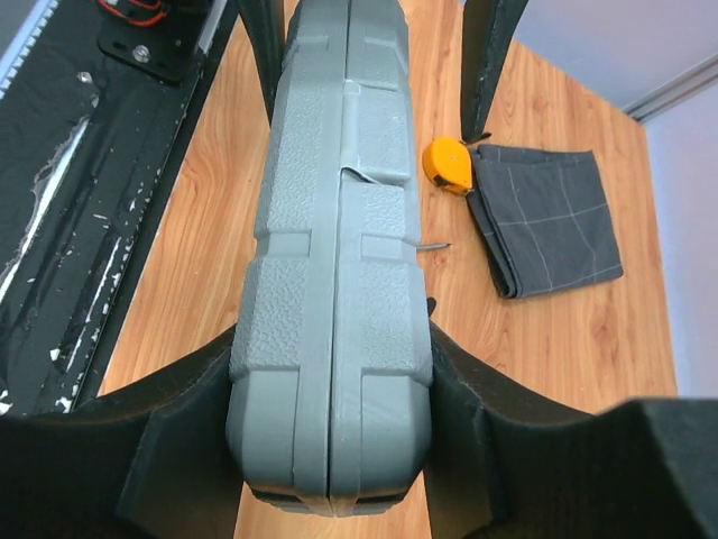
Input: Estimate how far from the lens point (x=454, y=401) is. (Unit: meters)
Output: 0.083
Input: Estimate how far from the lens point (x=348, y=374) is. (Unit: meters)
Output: 0.091
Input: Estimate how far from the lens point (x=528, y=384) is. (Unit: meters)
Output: 0.487
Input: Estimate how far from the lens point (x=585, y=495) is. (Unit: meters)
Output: 0.044
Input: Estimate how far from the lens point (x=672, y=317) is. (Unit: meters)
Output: 0.658
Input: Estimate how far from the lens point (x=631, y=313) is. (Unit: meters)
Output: 0.613
